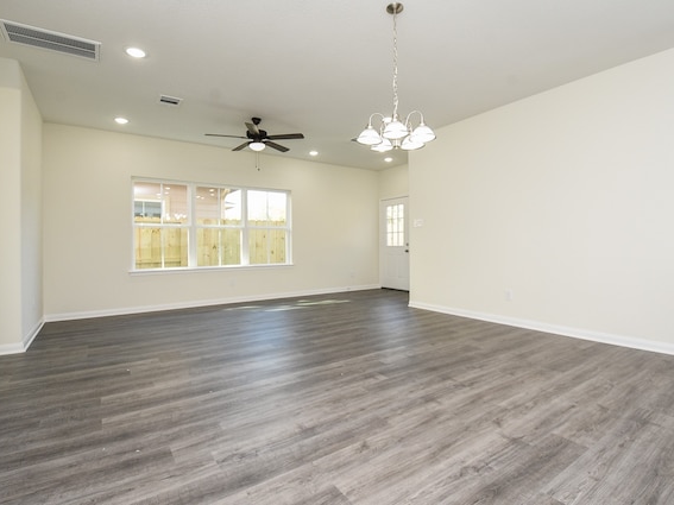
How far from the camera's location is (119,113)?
464 cm

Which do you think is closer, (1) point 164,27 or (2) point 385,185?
(1) point 164,27

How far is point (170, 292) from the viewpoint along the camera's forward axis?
5.82 metres

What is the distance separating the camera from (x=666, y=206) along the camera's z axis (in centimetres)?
336

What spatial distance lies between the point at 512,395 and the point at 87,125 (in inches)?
246

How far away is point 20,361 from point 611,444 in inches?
180

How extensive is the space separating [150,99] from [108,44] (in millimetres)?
1166

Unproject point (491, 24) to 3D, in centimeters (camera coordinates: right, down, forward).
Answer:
(128, -189, 291)

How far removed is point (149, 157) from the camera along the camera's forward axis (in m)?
5.66

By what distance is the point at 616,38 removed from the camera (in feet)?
10.3

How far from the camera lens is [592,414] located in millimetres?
2194

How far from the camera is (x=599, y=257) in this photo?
12.4 ft

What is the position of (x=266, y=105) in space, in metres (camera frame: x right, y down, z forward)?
(-0.91, -1.91, 4.49)

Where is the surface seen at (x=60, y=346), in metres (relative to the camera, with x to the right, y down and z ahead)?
(-2.97, 1.01, 3.68)

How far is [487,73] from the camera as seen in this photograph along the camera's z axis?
12.2 feet

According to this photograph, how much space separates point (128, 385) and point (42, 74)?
11.1 ft

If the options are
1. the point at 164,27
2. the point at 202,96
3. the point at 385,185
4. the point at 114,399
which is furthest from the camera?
the point at 385,185

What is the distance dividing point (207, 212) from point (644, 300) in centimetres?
621

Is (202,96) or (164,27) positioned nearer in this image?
(164,27)

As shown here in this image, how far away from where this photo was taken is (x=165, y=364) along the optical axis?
313 centimetres

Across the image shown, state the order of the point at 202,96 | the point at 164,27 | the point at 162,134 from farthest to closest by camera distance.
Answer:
the point at 162,134
the point at 202,96
the point at 164,27

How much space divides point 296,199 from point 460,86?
3957mm

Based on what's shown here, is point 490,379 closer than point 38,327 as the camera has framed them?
Yes
